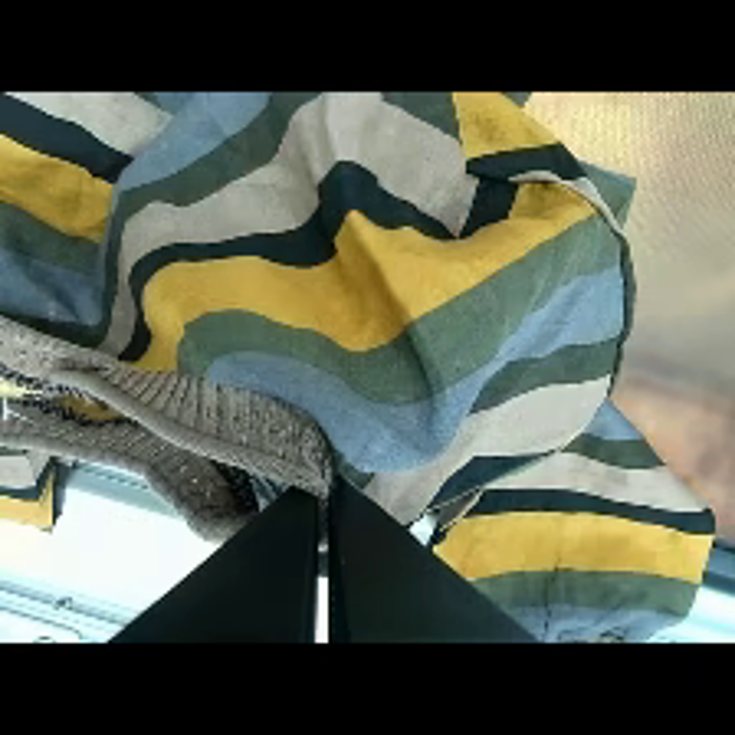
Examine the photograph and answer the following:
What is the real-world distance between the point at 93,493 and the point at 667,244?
0.304m

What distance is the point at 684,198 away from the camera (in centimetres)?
28.1

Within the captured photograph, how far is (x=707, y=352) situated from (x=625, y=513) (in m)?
0.085

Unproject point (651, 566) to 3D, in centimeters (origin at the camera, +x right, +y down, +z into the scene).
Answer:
(15.9, 7.6, 36.0)

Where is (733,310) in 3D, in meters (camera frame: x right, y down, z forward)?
(0.165, -0.039, 0.301)

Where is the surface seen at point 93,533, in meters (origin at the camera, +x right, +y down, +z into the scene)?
(-0.126, 0.071, 0.422)

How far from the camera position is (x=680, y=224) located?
28.5cm

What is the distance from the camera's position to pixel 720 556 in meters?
0.358

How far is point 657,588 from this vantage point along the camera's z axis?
1.189ft

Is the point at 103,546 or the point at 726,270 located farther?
the point at 103,546

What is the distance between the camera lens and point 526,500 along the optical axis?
357 millimetres

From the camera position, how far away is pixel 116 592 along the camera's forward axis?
1.442 feet

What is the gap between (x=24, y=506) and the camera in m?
0.408

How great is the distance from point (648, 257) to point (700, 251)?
0.75 inches

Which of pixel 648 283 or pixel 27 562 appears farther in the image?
pixel 27 562

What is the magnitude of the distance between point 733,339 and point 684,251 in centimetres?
4.6

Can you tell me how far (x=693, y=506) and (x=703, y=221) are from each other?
13.2 centimetres

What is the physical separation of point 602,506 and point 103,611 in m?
0.288

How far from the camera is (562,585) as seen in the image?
0.369m

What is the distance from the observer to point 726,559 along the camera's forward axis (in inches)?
14.10
